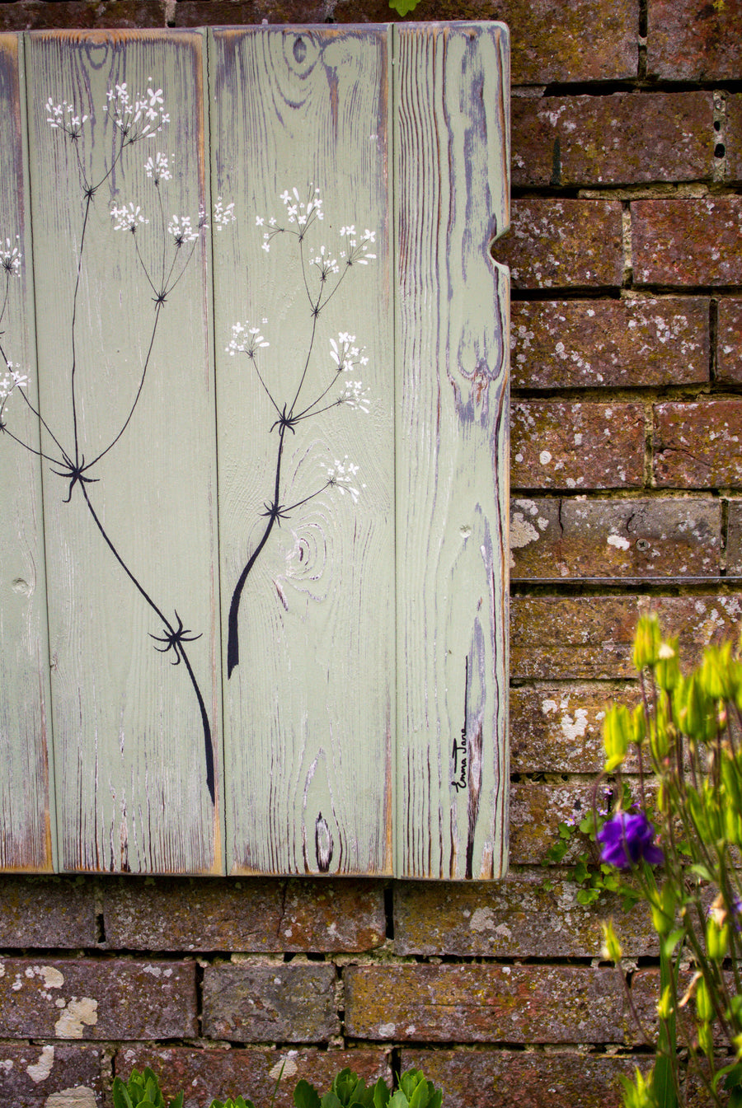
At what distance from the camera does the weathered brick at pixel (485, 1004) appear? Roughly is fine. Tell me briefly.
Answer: Approximately 69 cm.
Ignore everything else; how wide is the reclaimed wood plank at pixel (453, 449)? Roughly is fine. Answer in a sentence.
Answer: That'd be about 8 cm.
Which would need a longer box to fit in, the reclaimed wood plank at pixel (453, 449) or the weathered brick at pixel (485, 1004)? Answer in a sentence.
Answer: That's the reclaimed wood plank.
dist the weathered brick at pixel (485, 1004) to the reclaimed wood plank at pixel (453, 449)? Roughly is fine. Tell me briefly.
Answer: Around 43 cm, point to point.
